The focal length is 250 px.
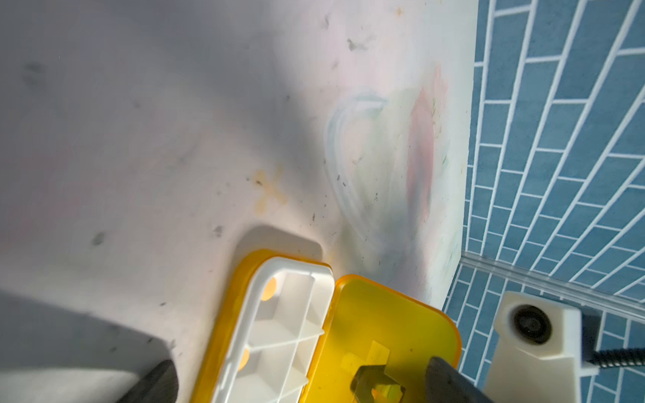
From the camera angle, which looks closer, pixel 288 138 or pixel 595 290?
pixel 288 138

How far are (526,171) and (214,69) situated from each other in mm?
602

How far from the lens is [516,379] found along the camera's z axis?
0.438ft

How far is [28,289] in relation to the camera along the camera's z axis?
0.178ft

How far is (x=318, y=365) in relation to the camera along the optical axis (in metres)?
0.15

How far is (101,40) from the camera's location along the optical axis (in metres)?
0.06

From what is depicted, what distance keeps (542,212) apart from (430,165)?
1.430ft

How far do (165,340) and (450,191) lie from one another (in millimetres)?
459

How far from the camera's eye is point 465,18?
293mm

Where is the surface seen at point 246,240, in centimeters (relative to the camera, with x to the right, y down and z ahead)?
(-3.4, 1.6, 10.8)

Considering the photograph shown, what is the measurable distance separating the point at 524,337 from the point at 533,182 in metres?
0.50

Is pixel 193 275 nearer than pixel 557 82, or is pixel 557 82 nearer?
pixel 193 275

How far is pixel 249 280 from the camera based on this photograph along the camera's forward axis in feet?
0.33

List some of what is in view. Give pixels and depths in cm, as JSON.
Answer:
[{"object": "table", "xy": [144, 133], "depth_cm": 6.9}, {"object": "open pillbox", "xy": [276, 344], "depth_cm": 11.2}]

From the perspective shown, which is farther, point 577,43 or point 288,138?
point 577,43

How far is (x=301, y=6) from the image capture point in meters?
0.11

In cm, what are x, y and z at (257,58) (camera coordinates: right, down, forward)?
(-2.5, -4.9, 9.6)

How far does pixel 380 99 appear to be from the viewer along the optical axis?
0.18 metres
